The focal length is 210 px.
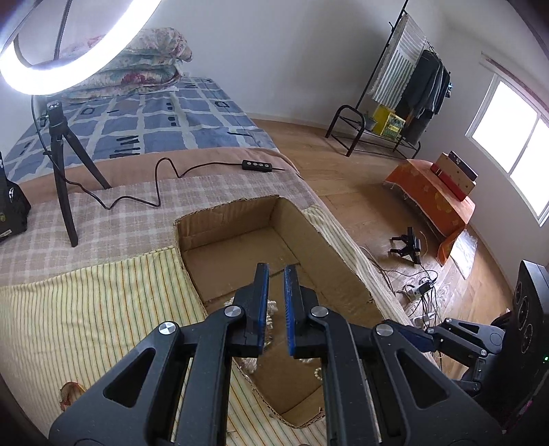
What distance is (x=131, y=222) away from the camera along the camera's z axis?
0.876 feet

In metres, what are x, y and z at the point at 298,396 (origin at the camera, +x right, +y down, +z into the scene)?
(0.025, 0.200, 0.171)

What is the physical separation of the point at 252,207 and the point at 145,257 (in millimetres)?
163

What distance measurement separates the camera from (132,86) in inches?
25.27

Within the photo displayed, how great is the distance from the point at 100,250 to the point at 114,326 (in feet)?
0.372

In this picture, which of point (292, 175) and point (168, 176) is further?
point (292, 175)

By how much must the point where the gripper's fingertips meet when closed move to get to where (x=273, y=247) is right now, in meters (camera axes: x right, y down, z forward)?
(-0.003, 0.011, 0.183)

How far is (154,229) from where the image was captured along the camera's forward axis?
0.903 ft

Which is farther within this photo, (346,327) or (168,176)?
(168,176)

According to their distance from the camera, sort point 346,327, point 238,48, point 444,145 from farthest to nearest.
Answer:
point 444,145 > point 238,48 > point 346,327

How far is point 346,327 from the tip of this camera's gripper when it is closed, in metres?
0.070

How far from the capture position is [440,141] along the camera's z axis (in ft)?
6.867

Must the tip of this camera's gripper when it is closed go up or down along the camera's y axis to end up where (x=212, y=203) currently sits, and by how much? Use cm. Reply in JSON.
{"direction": "up", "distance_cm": 5.6}

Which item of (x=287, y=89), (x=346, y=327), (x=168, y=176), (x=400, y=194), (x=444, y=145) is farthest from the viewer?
(x=444, y=145)

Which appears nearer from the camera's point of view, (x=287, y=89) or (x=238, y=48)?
(x=238, y=48)

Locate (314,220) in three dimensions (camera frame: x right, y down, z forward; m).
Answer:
(0.072, 0.006, 0.387)

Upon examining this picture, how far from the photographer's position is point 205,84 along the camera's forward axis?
1.000 meters

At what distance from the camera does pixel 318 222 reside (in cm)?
38.6

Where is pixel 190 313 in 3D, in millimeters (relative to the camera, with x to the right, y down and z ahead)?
(-98, 112, 212)

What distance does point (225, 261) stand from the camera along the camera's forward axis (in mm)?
273

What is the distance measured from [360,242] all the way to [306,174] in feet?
1.650

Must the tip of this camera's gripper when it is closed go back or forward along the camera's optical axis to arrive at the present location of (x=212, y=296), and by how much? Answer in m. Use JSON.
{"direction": "forward", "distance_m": 0.102}

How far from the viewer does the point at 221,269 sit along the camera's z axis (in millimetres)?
263

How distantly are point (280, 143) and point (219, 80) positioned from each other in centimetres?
65.5

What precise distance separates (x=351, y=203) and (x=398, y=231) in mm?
352

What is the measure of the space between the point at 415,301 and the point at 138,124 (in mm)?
1258

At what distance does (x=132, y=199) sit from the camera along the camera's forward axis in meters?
0.294
